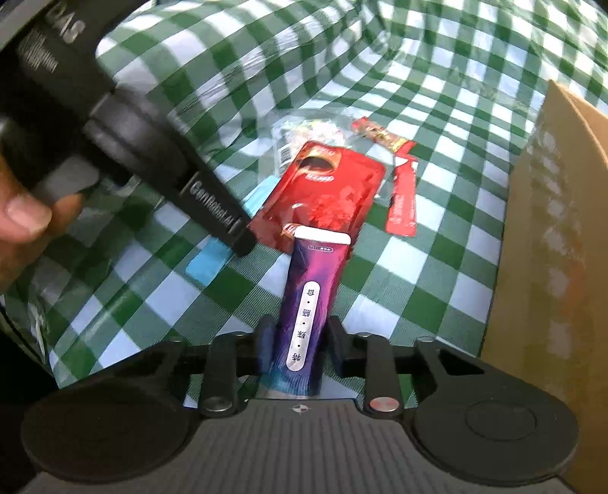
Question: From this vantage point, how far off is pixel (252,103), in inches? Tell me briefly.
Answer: From the lens, pixel (252,103) is about 11.4 in away.

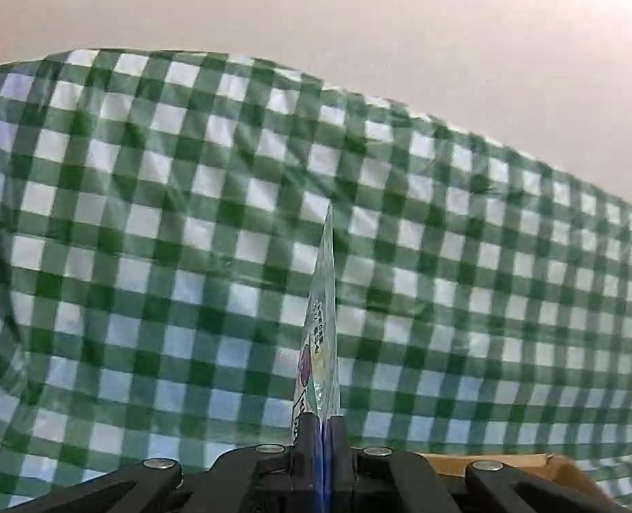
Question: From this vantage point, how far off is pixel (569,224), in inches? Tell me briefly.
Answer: From the lens, pixel (569,224) is about 27.2 in away.

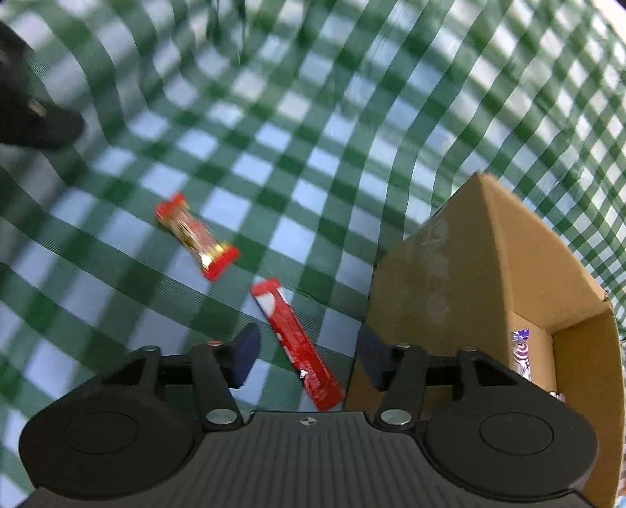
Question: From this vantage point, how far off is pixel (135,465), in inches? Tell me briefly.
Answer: From the lens, pixel (135,465) is about 1.4 in away.

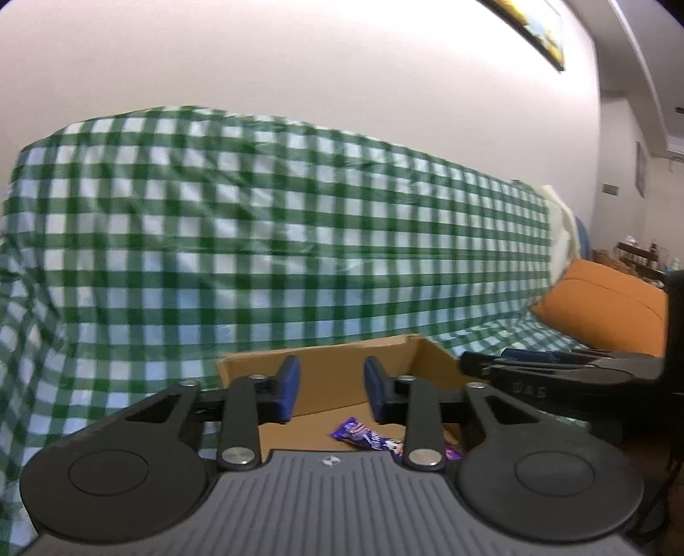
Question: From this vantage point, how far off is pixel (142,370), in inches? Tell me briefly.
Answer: From the lens, pixel (142,370) is about 16.9 in away.

